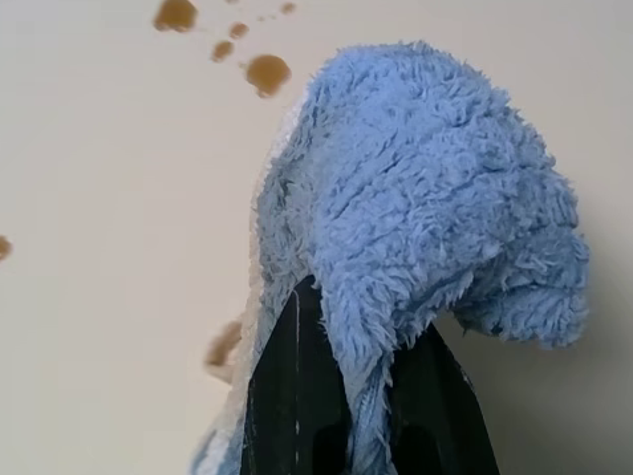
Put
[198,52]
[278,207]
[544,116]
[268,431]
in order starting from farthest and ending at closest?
1. [198,52]
2. [544,116]
3. [278,207]
4. [268,431]

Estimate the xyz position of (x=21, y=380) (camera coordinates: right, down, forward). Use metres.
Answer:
(-0.118, 0.057, 0.204)

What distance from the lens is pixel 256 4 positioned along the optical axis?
280 mm

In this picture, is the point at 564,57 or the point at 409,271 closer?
the point at 409,271

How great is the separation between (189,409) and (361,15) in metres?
0.20

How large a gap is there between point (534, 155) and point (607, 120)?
12.3 centimetres

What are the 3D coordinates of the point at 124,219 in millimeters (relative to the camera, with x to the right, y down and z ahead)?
(-86, -8, 232)

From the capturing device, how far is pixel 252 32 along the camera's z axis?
0.888 feet

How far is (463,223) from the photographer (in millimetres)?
93

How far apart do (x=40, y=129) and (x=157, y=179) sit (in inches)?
3.58

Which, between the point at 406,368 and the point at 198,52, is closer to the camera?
the point at 406,368

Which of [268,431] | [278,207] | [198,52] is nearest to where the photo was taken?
[268,431]

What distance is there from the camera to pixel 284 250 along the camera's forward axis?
0.427 ft

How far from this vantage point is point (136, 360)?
0.20 m

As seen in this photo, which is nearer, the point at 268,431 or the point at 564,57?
the point at 268,431

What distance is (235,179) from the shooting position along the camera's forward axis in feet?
0.74

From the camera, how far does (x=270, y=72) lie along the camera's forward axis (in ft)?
0.83

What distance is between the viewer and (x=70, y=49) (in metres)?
0.30

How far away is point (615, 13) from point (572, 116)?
0.184 ft

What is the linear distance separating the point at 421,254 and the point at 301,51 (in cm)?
19.0

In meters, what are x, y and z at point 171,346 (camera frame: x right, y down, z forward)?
(-0.054, 0.041, 0.195)

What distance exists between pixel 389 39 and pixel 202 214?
119mm

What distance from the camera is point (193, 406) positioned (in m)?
0.18
